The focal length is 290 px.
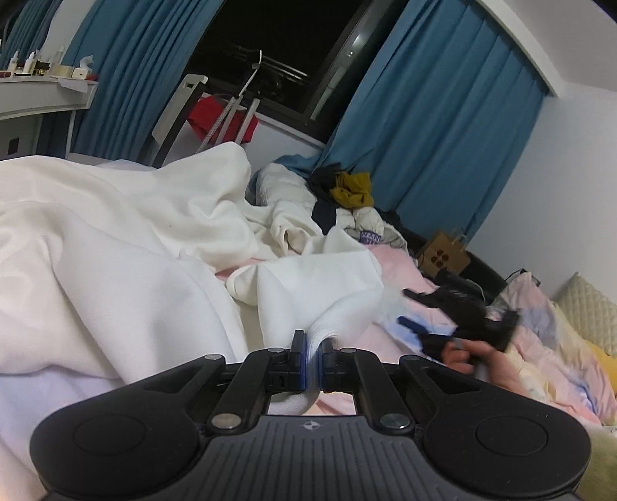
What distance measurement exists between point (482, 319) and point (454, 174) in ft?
6.145

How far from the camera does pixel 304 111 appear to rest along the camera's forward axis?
65.70 inches

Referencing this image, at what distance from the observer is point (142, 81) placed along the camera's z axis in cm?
115.0

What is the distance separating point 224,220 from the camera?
414mm

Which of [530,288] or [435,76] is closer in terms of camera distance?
[530,288]

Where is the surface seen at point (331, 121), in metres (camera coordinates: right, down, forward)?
(0.120, -0.991, 1.742)

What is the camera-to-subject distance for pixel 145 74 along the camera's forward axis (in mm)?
1135

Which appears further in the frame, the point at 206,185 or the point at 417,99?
the point at 417,99

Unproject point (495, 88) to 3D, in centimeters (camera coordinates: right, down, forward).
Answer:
(140.0, -140.2, 154.9)

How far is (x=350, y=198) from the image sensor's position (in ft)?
4.488

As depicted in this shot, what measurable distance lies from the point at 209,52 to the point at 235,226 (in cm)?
165.2

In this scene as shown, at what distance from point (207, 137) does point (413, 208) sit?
4.758 feet

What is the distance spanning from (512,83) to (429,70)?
870 millimetres

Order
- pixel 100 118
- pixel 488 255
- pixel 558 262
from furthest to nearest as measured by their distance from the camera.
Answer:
1. pixel 488 255
2. pixel 558 262
3. pixel 100 118

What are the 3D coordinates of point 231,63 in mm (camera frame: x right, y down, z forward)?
(-516, -1294, 1402)

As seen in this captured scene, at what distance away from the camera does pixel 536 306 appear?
108.1 cm

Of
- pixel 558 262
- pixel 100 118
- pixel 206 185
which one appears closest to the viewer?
pixel 206 185

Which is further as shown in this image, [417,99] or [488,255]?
[488,255]

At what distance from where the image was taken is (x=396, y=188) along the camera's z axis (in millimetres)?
1865

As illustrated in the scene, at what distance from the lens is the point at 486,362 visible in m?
0.330

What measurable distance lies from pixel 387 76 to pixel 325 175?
2.576 ft

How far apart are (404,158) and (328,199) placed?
764mm

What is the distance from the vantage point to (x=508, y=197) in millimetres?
1908
